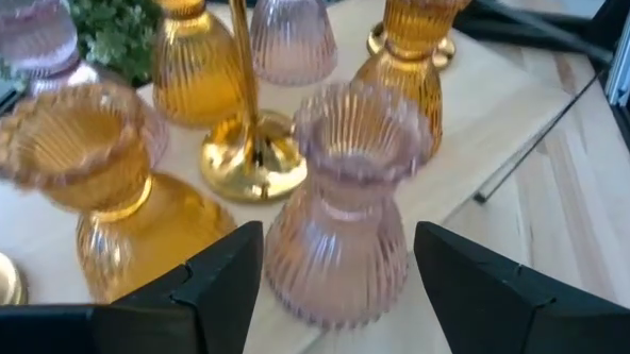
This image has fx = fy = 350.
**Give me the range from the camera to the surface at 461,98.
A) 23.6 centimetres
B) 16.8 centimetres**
A)

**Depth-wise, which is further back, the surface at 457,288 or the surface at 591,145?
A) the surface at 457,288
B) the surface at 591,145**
B)

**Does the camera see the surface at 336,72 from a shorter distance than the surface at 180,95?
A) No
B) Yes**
A)

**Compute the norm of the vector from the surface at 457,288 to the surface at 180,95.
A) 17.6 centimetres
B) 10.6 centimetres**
A)

